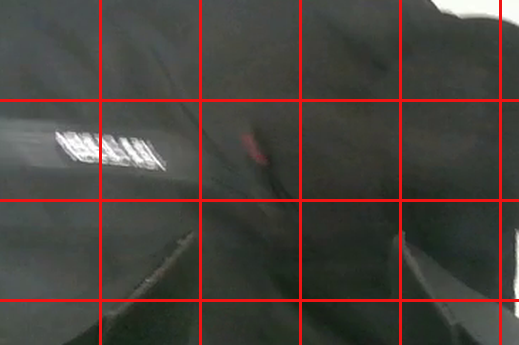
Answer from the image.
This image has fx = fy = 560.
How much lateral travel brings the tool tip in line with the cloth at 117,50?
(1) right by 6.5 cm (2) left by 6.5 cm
2
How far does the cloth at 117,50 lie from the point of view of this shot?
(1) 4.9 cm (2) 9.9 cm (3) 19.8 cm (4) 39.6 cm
3
